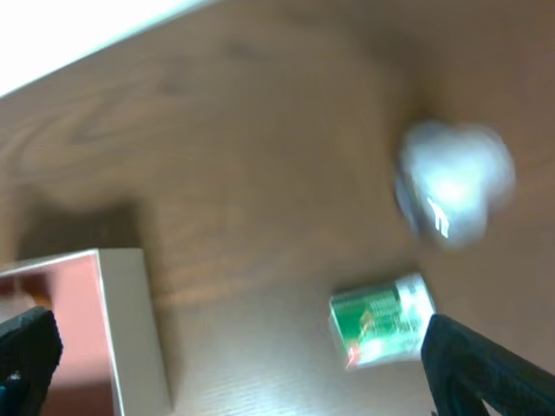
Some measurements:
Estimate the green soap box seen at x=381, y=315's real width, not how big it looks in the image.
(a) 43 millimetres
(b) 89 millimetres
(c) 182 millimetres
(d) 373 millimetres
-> (b) 89 millimetres
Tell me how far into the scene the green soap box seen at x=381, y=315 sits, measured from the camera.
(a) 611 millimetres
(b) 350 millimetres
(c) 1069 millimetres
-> (b) 350 millimetres
